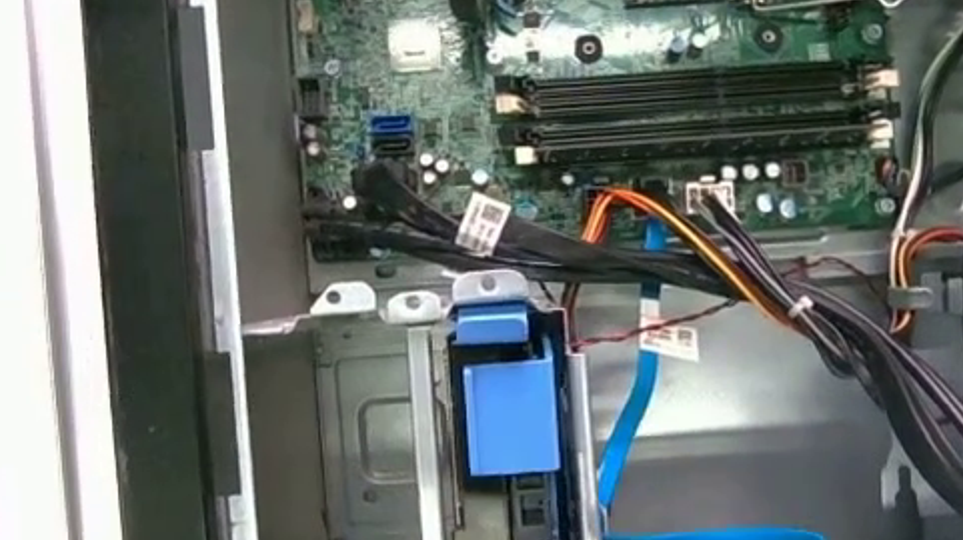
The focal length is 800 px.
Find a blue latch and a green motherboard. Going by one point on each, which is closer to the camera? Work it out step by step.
Blue latch: pixel (509, 397), depth ≈ 18.6 cm
Green motherboard: pixel (571, 55), depth ≈ 32.7 cm
Compare the depths: 18.6 < 32.7
Closer: blue latch
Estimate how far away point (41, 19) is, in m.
0.343
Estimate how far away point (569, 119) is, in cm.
32.2
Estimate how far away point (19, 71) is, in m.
0.343
